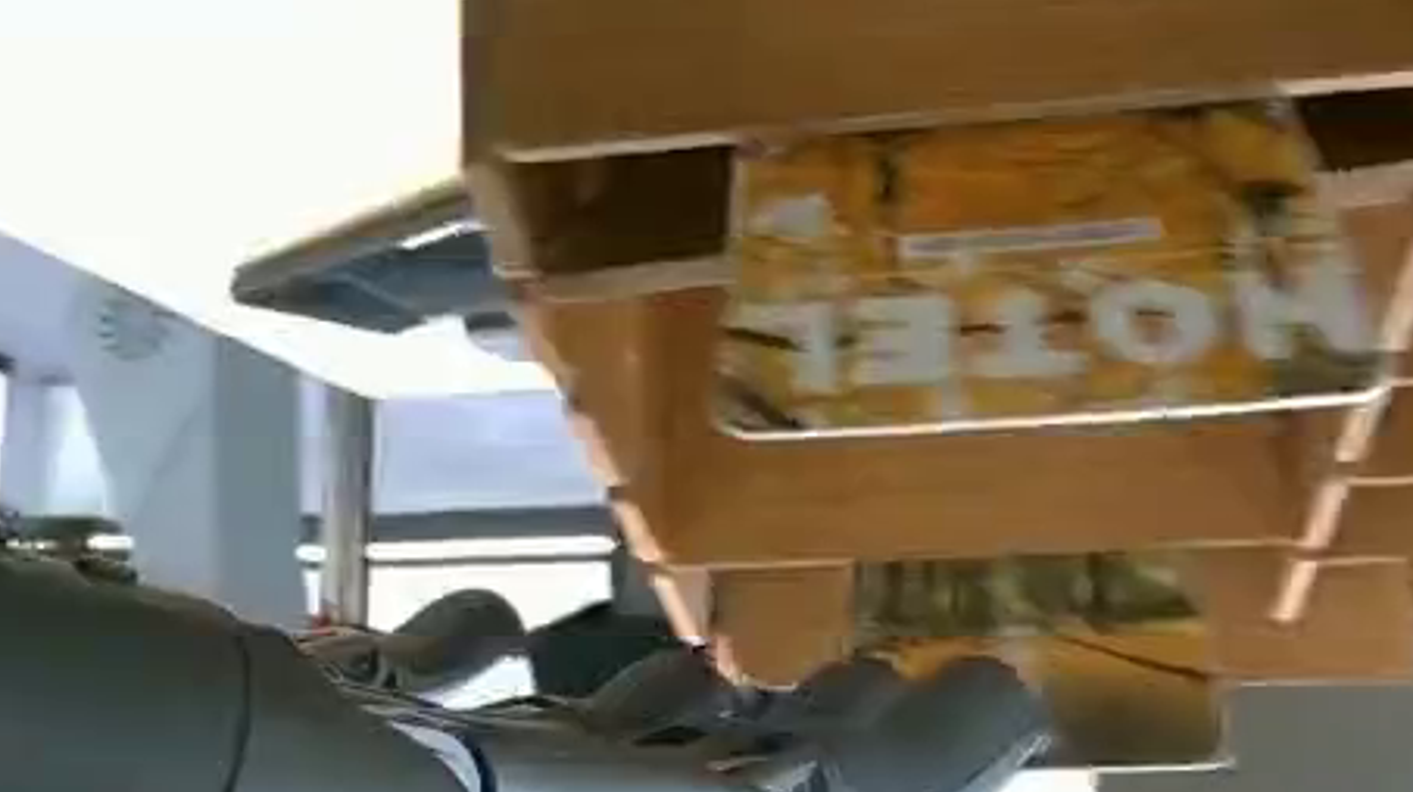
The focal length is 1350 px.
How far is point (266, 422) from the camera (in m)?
1.55
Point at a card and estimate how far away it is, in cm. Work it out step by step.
Location: (1083, 272)
Endpoints: (728, 299), (1347, 248)
Size in the image = √((1347 - 728)² + (299 - 248)²) = 621 px
True size ≈ 5.4 cm
Distance from the camera = focal length × true size / size in the image = 1350 × 5.4 / 621 = 11.7 cm
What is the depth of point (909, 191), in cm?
13.2
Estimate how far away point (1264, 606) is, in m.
0.23
